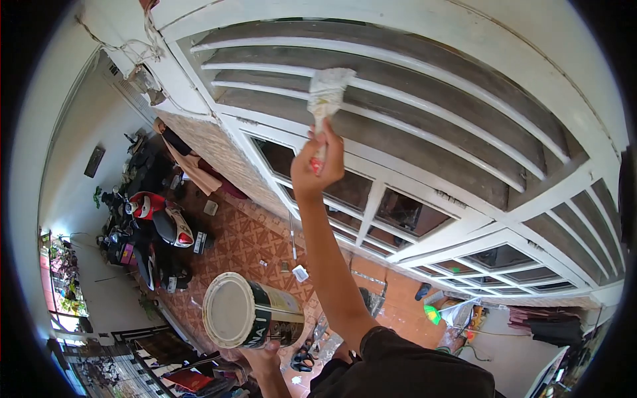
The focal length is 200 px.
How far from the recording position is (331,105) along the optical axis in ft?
0.986

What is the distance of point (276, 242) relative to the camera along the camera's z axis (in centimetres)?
236.3

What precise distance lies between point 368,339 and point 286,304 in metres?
0.143

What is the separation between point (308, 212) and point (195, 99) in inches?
25.25

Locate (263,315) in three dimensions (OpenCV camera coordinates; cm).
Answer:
(-7.4, 14.7, 21.6)

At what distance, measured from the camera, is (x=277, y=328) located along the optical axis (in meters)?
0.234

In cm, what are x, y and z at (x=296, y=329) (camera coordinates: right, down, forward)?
(-4.2, 20.8, 27.2)

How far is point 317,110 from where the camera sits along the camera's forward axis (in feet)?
1.014

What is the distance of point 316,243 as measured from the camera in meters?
0.352

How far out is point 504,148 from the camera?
0.235 meters

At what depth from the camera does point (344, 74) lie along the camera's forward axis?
0.954 feet

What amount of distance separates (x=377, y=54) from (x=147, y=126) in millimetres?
3794

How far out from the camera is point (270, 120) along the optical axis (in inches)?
19.39

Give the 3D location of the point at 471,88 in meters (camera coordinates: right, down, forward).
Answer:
(0.202, -0.148, 0.193)

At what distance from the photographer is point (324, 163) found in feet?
0.998

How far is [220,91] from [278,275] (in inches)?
83.15
